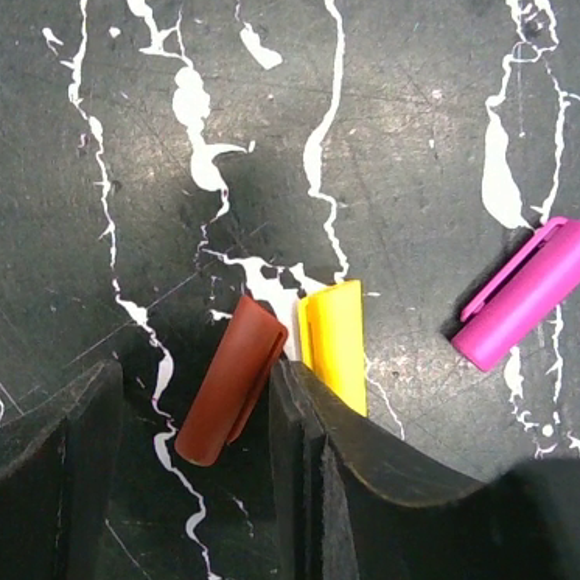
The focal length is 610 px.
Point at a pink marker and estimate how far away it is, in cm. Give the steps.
Location: (566, 249)
Edges: (507, 263), (553, 309)
Apparent size = √((553 − 507)² + (309 − 263)²) = 65 px
True size ≈ 1.4 cm
Distance = focal length × true size ÷ apparent size = 610 × 1.4 ÷ 65 = 13.1 cm
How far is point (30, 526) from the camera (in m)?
0.078
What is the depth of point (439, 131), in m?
0.142
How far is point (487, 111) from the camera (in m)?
0.141
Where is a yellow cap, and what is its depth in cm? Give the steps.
Location: (331, 336)
Edges: (302, 350), (363, 347)
Apparent size = √((363 − 302)² + (350 − 347)²) = 61 px
True size ≈ 1.4 cm
Distance = focal length × true size ÷ apparent size = 610 × 1.4 ÷ 61 = 14.0 cm
